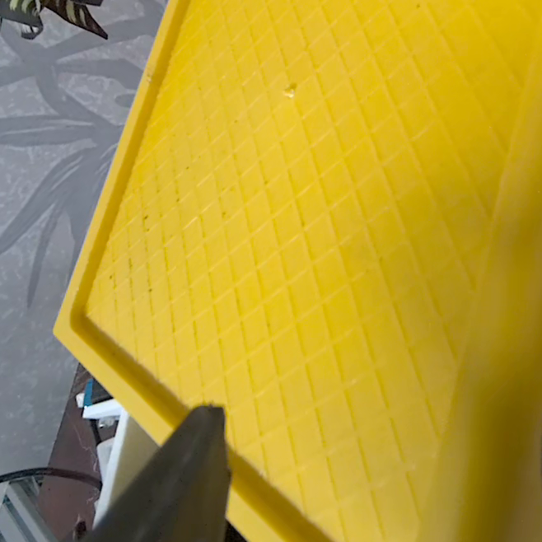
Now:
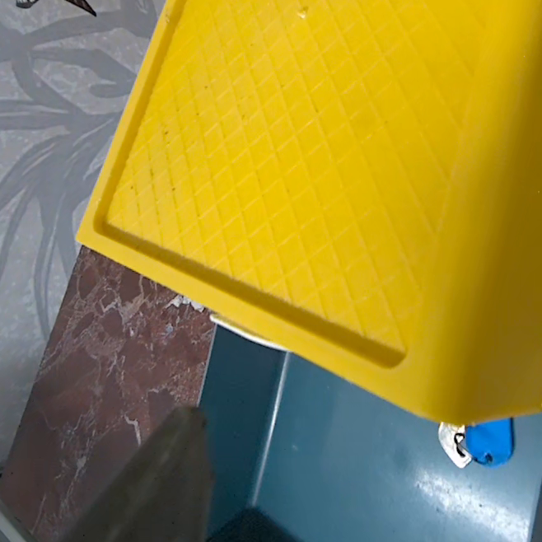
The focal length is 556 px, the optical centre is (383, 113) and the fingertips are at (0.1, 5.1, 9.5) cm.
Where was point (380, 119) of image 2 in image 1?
[375, 253]
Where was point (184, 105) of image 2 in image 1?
[164, 185]
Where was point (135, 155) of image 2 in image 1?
[115, 237]
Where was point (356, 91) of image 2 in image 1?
[347, 208]
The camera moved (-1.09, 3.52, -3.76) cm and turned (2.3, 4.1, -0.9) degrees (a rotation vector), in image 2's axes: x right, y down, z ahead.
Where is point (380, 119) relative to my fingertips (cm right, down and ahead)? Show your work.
In image 1: (375, 253)
Lens distortion: small
Without the rotation = (375, 253) rotated by (-2.3, -4.1, 0.9) degrees = (332, 277)
Parallax in y = 277 - 119 = 158 px
Pixels from centre = 277 - 113 = 164 px
Depth = (focal length * move down - pixels from centre * move ahead) / parallax = (556 * 3.52 - 164 * (-3.76)) / 158 = (1957.12 - (-616.64)) / 158 = 2573.76 / 158 = 16.3 cm
Right of the camera = (x - centre x) * depth / focal length = (380 - 383) * 16.3 / 556 = -0.1 cm
Down from the camera = (y - centre y) * depth / focal length = (119 - 113) * 16.3 / 556 = 0.2 cm
Offset = (right, down, depth) - fingertips = (-0.1, 0.2, 16.3) - (0.1, 5.1, 9.5) = (-0.2, -4.9, 6.8) cm
Between the fingers? no
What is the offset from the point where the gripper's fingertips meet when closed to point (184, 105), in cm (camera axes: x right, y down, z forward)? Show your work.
In image 1: (164, 185)
Lens distortion: small
Without the rotation = (164, 185) rotated by (-2.3, -4.1, 0.9) degrees = (114, 207)
Parallax in y = 207 - 105 = 102 px
Pixels from centre = 207 - 113 = 94 px
Depth = (focal length * move down - pixels from centre * move ahead) / parallax = (556 * 3.52 - 94 * (-3.76)) / 102 = (1957.12 - (-353.44)) / 102 = 2310.56 / 102 = 22.7 cm
Right of the camera = (x - centre x) * depth / focal length = (184 - 383) * 22.7 / 556 = -8.1 cm
Down from the camera = (y - centre y) * depth / focal length = (105 - 113) * 22.7 / 556 = -0.3 cm
Offset = (right, down, depth) - fingertips = (-8.1, -0.3, 22.7) - (0.1, 5.1, 9.5) = (-8.2, -5.4, 13.2) cm
Between the fingers? no
